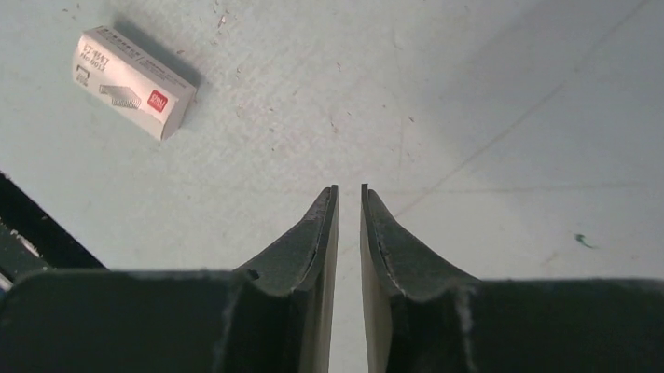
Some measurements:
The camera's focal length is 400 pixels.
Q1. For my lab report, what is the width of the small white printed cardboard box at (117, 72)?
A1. 3.2 cm

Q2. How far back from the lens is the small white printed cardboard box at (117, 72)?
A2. 18.9 cm

